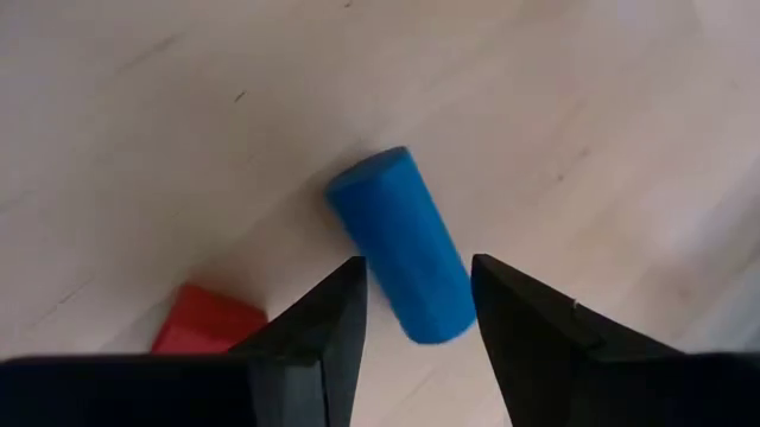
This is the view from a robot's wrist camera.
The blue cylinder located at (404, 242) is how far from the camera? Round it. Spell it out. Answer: twelve centimetres
